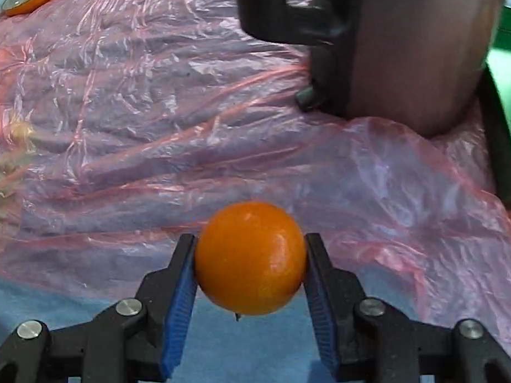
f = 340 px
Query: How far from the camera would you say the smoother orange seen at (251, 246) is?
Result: 4 in
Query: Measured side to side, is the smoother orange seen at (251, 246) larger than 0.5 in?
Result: Yes
